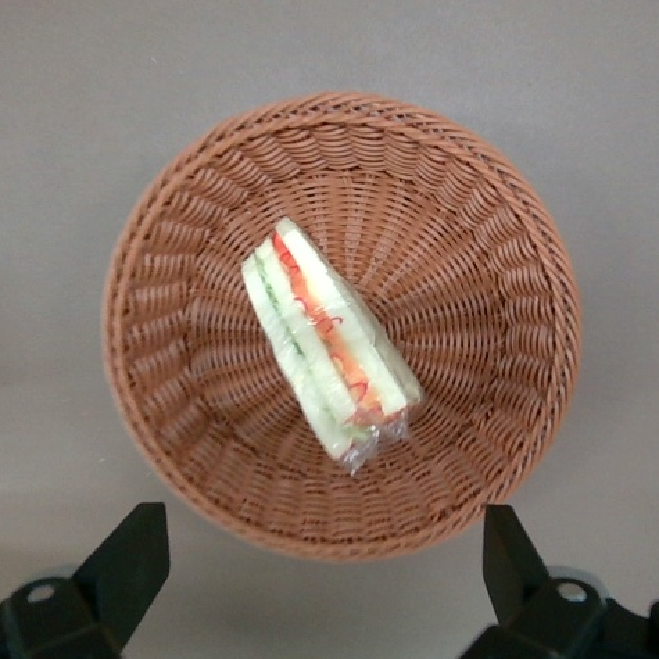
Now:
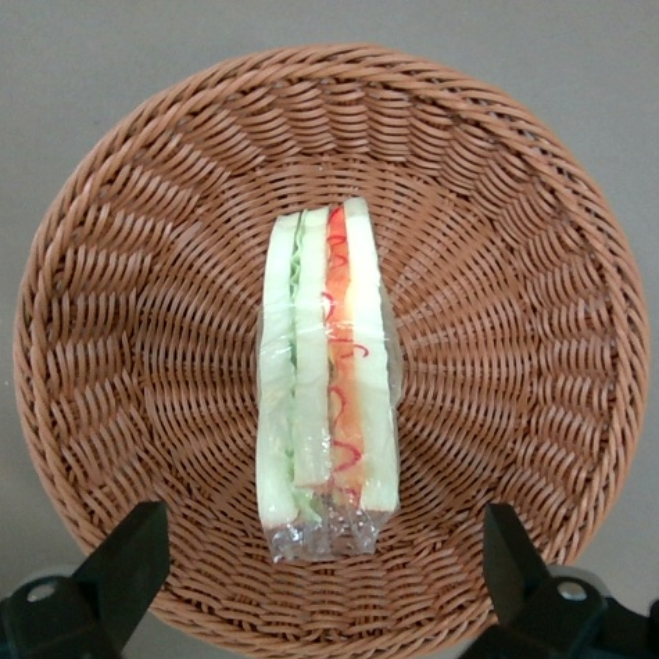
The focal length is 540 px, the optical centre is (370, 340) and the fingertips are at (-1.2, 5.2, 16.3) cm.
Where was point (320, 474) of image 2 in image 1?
[347, 409]
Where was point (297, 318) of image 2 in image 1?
[288, 324]
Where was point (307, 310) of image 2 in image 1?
[290, 316]
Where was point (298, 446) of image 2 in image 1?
[328, 401]
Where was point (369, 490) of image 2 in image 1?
[384, 402]
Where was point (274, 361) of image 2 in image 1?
[288, 360]
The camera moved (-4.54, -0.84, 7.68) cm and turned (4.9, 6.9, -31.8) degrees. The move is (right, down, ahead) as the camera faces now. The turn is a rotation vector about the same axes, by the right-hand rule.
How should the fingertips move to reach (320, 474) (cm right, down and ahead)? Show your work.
Match in image 1: (347, 409)
Lens distortion: small
Without the rotation = (347, 409) rotated by (-4.9, -6.9, 31.8) degrees = (237, 415)
Parallax in x = 237 - 320 = -83 px
Pixels from centre = 237 - 370 = -133 px
Depth = (focal length * move right - pixels from centre * move ahead) / parallax = (540 * (-4.54) - (-133) * 7.68) / (-83) = (-2451.6 - (-1021.44)) / (-83) = -1430.16 / (-83) = 17.2 cm
Right of the camera = (x - centre x) * depth / focal length = (320 - 370) * 17.2 / 540 = -1.6 cm
Down from the camera = (y - centre y) * depth / focal length = (474 - 340) * 17.2 / 540 = 4.3 cm
From the fingertips = (right, down, depth) - fingertips = (-1.6, 4.3, 17.2) - (-1.2, 5.2, 16.3) = (-0.4, -0.9, 0.9) cm
Between the fingers? maybe
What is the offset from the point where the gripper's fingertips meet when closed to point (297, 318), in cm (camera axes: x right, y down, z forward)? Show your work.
Match in image 1: (288, 324)
Lens distortion: small
Without the rotation = (288, 324) rotated by (-4.9, -6.9, 31.8) degrees = (232, 308)
Parallax in x = 232 - 297 = -65 px
Pixels from centre = 232 - 370 = -138 px
Depth = (focal length * move right - pixels from centre * move ahead) / parallax = (540 * (-4.54) - (-138) * 7.68) / (-65) = (-2451.6 - (-1059.84)) / (-65) = -1391.76 / (-65) = 21.4 cm
Right of the camera = (x - centre x) * depth / focal length = (297 - 370) * 21.4 / 540 = -2.9 cm
Down from the camera = (y - centre y) * depth / focal length = (318 - 340) * 21.4 / 540 = -0.9 cm
From the fingertips = (right, down, depth) - fingertips = (-2.9, -0.9, 21.4) - (-1.2, 5.2, 16.3) = (-1.7, -6.1, 5.1) cm
Between the fingers? no
